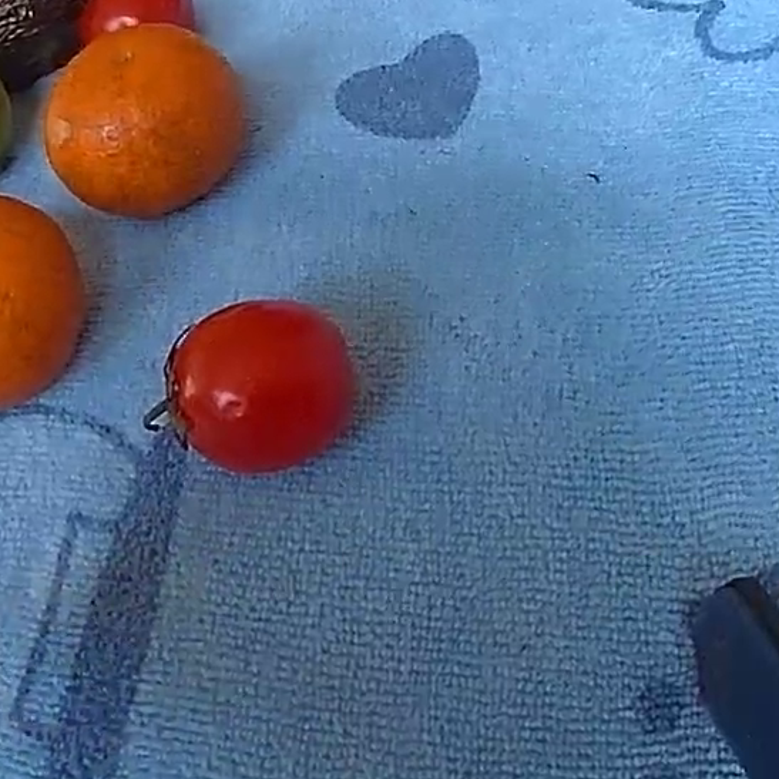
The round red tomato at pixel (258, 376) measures 2.7 cm across.
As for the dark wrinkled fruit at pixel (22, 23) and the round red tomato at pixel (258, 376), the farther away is the dark wrinkled fruit.
